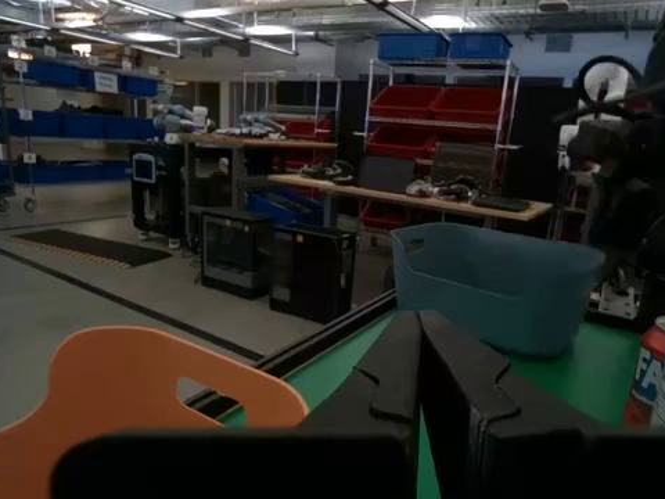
Q1. Can you tell if point (322,262) is more than 15 feet away from the camera?
[A] No
[B] Yes
A1. [A] No

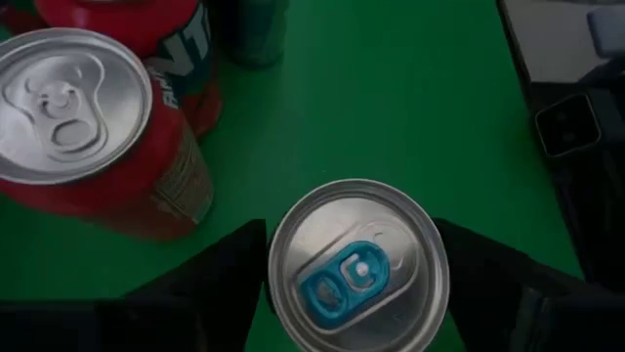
Q2. Can you tell if point (36,72) is more than 0.8 feet away from the camera?
[A] Yes
[B] No
A2. [B] No

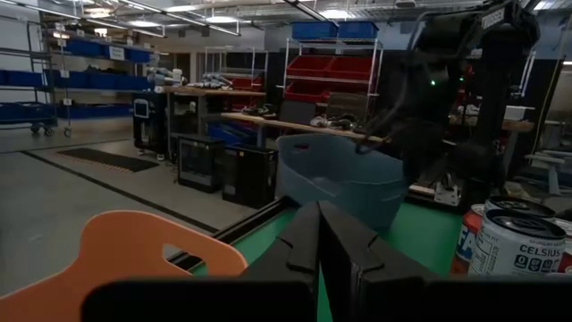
Q3. Can you tell if point (269,68) is more than 9 feet away from the camera?
[A] No
[B] Yes
A3. [B] Yes

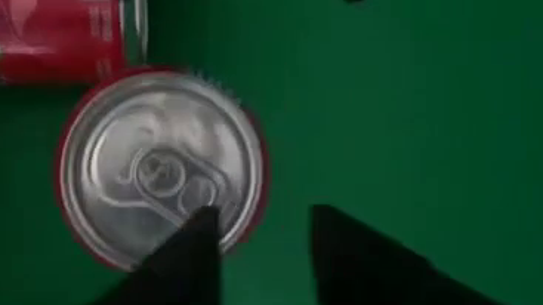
Q4. Can you tell if point (401,206) is more than 0.56 feet away from the camera?
[A] Yes
[B] No
A4. [A] Yes

